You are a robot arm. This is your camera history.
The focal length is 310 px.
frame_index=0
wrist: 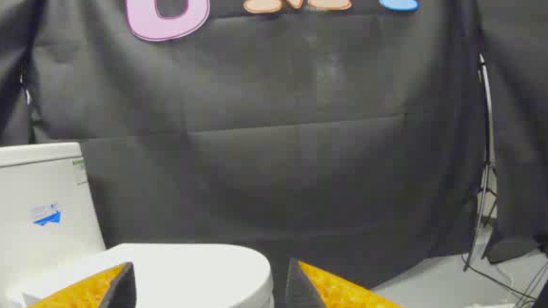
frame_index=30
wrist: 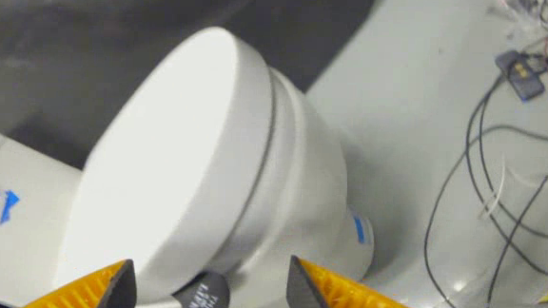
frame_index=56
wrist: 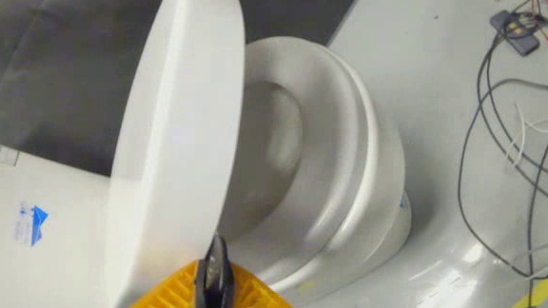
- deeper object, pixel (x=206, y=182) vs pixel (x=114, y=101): Pixel (x=114, y=101).
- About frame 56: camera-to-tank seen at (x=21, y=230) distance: 33.3 centimetres.
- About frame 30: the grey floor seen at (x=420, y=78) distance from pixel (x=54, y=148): 93.3 centimetres.
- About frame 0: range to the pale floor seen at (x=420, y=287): 91.0 centimetres.
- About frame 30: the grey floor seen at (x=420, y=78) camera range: 60.9 centimetres.
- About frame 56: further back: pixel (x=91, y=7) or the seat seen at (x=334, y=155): Pixel (x=91, y=7).
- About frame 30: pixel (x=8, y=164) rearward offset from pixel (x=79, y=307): 32.5 centimetres.
